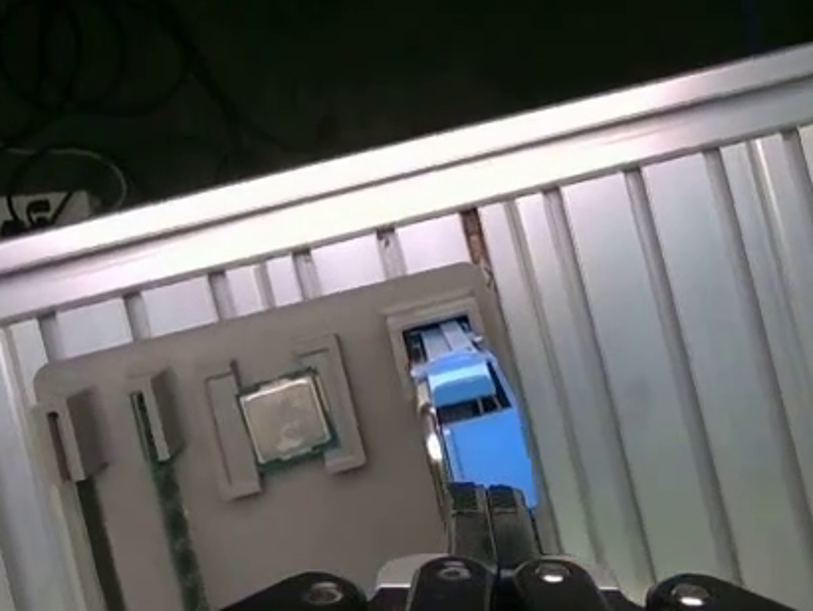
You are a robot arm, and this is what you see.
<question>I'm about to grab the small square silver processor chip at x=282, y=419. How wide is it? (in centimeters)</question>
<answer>Somewhere near 3.4 centimeters.</answer>
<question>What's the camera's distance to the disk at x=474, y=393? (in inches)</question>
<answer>Somewhere near 8.0 inches.</answer>
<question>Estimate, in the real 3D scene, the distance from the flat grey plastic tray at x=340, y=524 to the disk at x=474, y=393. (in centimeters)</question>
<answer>Best guess: 18.1 centimeters.</answer>
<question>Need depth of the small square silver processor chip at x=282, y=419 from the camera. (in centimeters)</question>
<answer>33.9 centimeters or so.</answer>
